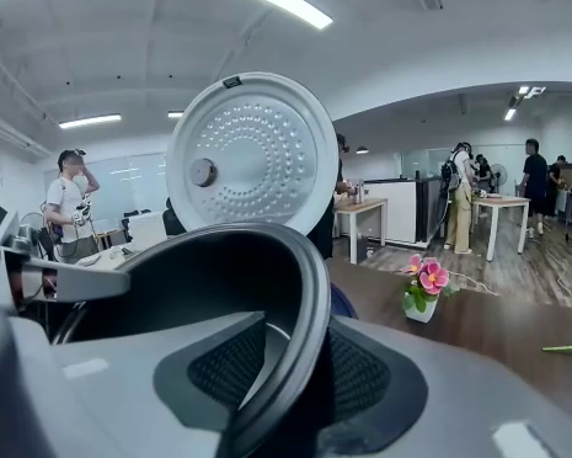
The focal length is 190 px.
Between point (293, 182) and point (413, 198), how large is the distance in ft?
8.582

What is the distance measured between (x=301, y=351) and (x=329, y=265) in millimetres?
645

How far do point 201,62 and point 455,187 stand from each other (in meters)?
4.712

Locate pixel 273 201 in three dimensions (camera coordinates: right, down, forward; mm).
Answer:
(-17, -38, 252)

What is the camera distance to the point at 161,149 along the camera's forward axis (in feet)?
13.451

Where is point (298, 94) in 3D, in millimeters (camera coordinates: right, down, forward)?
(14, -172, 204)

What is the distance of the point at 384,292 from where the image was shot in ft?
1.521

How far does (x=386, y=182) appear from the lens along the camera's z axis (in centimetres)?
243.7

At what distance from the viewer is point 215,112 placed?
0.244 metres

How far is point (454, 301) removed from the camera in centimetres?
35.1

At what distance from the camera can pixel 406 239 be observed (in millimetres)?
2389

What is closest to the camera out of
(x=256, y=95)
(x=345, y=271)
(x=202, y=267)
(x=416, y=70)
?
(x=202, y=267)

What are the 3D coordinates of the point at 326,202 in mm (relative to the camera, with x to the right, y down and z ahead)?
(49, -32, 219)

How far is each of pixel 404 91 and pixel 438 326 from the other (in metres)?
2.901

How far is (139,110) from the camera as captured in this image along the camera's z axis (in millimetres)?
3500

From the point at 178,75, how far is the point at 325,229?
4.216 meters

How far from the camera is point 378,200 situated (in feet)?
7.889

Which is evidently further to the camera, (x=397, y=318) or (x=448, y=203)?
(x=448, y=203)

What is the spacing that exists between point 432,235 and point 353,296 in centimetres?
282.3

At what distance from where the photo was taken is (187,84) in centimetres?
322.4

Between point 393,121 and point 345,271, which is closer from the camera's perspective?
point 345,271

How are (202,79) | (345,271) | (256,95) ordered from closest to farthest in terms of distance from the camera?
1. (256,95)
2. (345,271)
3. (202,79)

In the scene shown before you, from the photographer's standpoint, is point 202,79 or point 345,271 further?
point 202,79
